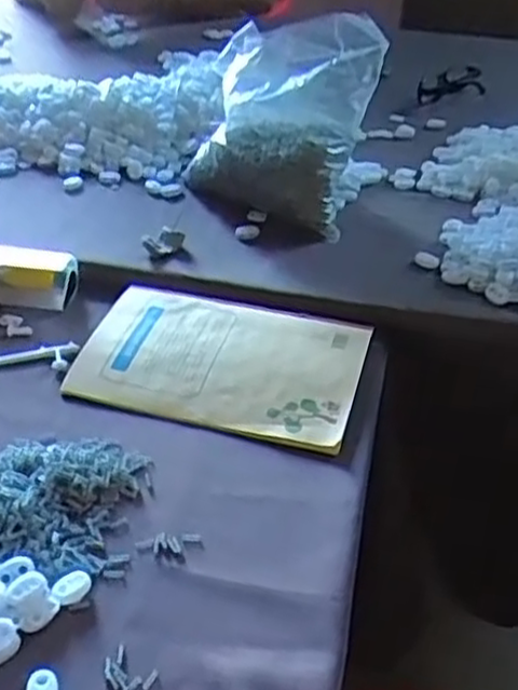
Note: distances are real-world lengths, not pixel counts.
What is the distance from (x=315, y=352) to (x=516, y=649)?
0.481 m

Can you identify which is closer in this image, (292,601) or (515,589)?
(292,601)

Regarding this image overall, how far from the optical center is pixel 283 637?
0.418 m

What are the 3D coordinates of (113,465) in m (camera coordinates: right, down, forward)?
(-0.094, 0.079, 0.505)

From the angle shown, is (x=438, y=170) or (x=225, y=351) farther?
(x=438, y=170)

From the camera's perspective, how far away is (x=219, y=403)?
0.567 m

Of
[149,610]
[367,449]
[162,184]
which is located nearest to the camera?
[149,610]

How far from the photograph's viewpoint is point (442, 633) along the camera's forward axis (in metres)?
0.874

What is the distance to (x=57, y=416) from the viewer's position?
1.834 ft

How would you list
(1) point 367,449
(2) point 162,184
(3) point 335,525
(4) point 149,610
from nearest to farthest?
(4) point 149,610, (3) point 335,525, (1) point 367,449, (2) point 162,184

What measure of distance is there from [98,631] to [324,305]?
348 millimetres

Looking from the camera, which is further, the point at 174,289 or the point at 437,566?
the point at 437,566

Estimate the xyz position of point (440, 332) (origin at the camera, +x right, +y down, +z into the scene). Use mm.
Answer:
(151, -10, 661)

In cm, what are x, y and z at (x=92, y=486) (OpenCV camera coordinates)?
(-10.5, 8.9, 48.9)

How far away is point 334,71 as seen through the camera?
0.780 metres

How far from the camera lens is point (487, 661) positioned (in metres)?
0.872

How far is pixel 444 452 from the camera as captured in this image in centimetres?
77.8

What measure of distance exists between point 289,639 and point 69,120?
0.686m

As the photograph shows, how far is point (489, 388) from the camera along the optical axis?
709mm

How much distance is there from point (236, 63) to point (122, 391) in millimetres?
400

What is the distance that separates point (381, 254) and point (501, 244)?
0.105m

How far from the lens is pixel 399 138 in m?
0.989

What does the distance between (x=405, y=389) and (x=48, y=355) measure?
1.064ft
